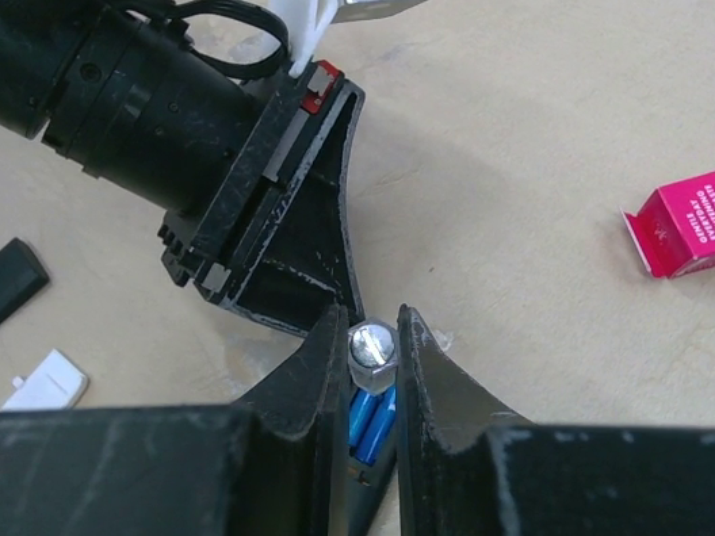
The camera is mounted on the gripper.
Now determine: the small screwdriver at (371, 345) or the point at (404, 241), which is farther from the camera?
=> The point at (404, 241).
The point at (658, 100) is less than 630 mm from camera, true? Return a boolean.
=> True
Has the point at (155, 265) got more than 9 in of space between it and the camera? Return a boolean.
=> True
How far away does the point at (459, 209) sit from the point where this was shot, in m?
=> 0.286 m.
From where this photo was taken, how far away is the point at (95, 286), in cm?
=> 31.1 cm.
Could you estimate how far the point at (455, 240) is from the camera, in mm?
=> 279 mm.
